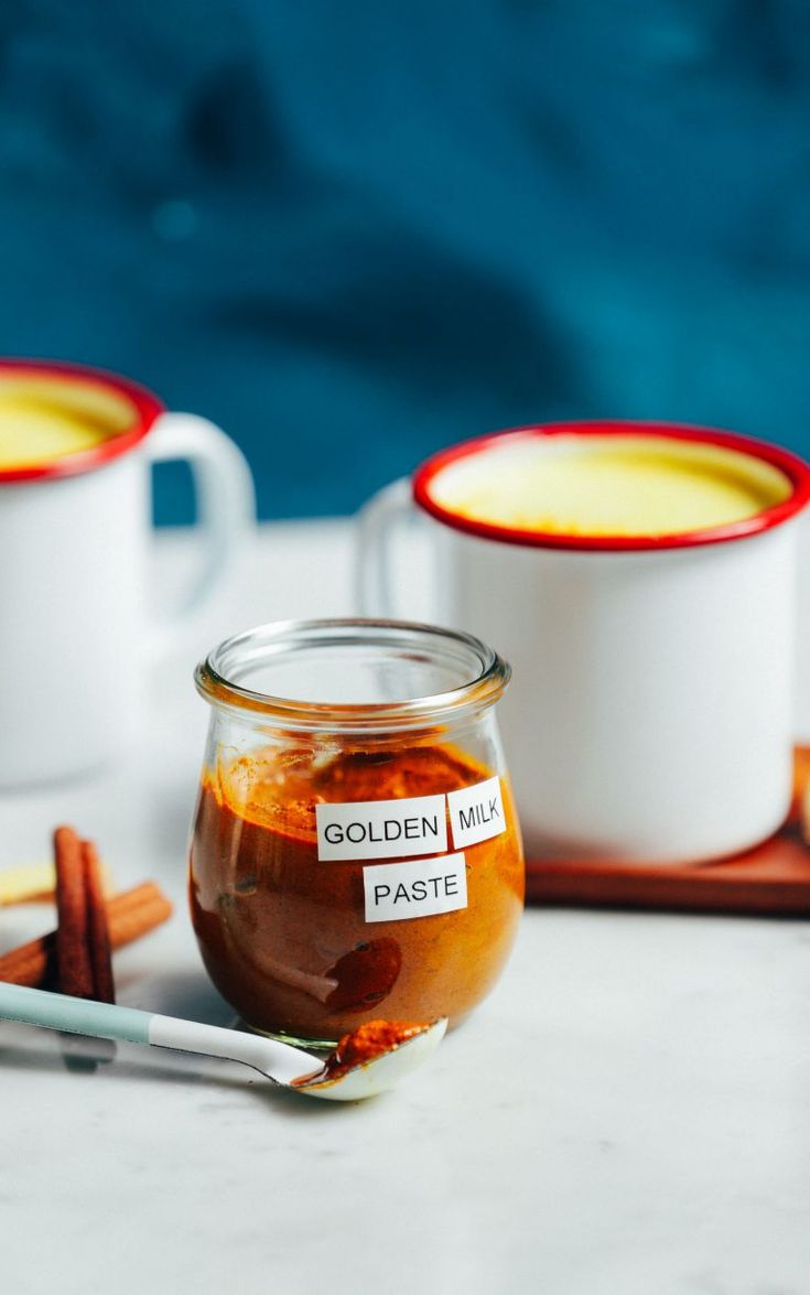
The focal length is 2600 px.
deeper of the glass jar at (352, 827) and the yellow liquid in mug at (608, 485) - The yellow liquid in mug.
sensor-to-orange-brown paste in jar at (320, 903) distance - 0.516 metres.
the orange-brown paste in jar at (320, 903) to the point at (586, 794) dist - 0.103 metres.
depth at the jar rim - 0.571 metres.
the cinnamon stick at (97, 926) to the glass jar at (352, 827) straight line - 0.086 metres.
distance between the jar rim at (349, 636) and the yellow liquid in mug at (608, 485) - 0.095 metres.
estimated depth of the glass jar neck - 0.576 metres.
the cinnamon stick at (97, 926) z-depth - 0.573 metres.
